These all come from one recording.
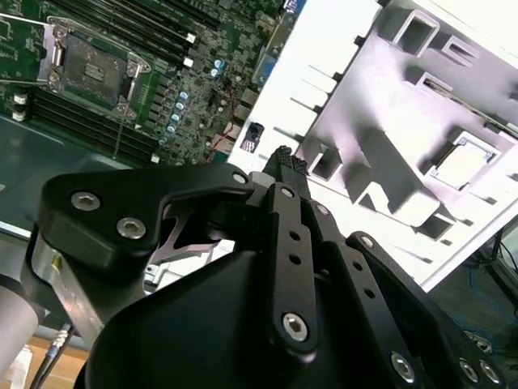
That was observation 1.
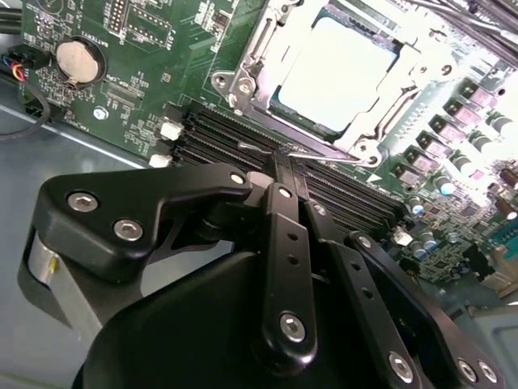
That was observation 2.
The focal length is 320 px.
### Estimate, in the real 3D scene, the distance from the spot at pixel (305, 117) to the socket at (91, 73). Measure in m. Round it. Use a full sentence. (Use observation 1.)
The actual distance between the spot at pixel (305, 117) and the socket at (91, 73) is close to 0.23 meters.

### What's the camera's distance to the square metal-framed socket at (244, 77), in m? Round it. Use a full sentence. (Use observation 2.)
Relative to the camera, the square metal-framed socket at (244, 77) sits at a depth of 0.16 meters.

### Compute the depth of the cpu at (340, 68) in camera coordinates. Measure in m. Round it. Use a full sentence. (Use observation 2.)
From the lens, the cpu at (340, 68) is about 0.15 meters away.

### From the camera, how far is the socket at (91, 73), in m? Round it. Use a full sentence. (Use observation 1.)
The socket at (91, 73) appears at a camera distance of 0.33 meters.

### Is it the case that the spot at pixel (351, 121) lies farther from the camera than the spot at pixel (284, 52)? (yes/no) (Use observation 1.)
yes

